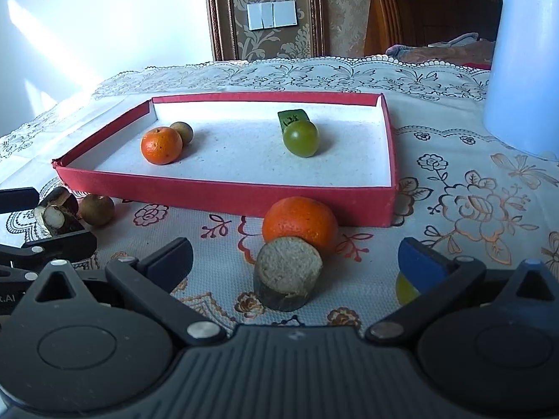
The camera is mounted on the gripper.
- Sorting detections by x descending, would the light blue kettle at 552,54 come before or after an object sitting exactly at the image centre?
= before
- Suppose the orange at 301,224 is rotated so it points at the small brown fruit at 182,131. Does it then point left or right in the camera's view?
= left
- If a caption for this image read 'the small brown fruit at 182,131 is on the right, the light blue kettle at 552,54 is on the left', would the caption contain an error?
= yes
